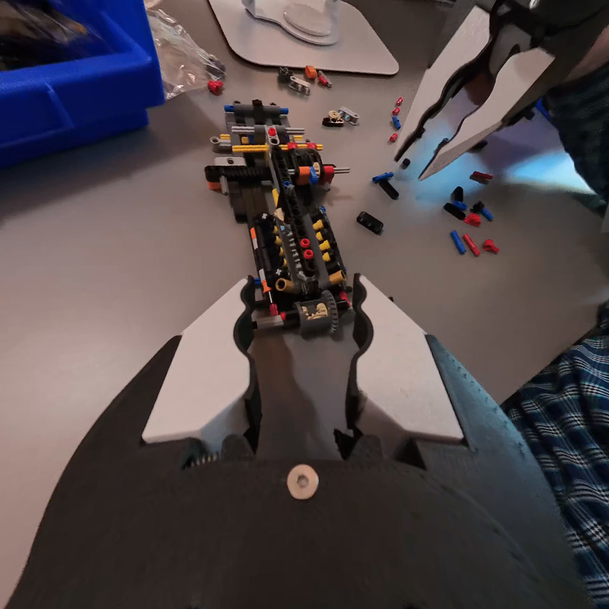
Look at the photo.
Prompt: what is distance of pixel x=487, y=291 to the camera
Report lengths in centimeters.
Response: 23.0 cm.

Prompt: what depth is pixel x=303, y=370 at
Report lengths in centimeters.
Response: 16.3 cm.

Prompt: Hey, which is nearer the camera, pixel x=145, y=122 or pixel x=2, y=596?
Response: Pixel x=2, y=596.

